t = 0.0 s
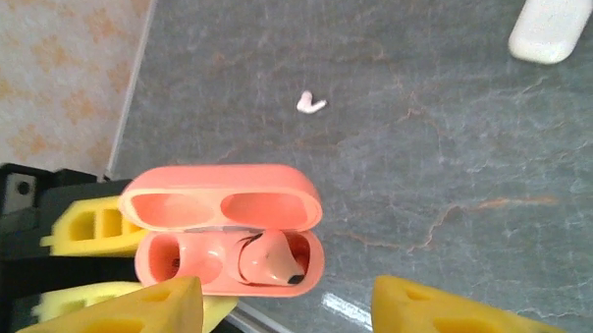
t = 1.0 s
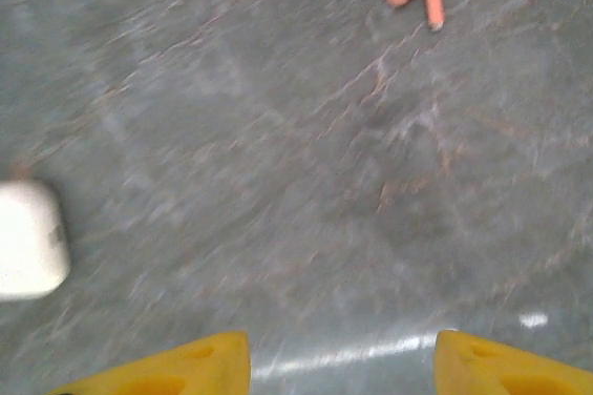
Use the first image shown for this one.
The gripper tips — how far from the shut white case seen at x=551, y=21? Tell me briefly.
Approximately 31.2 cm.

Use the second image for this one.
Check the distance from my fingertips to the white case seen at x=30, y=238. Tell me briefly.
My estimate: 18.9 cm.

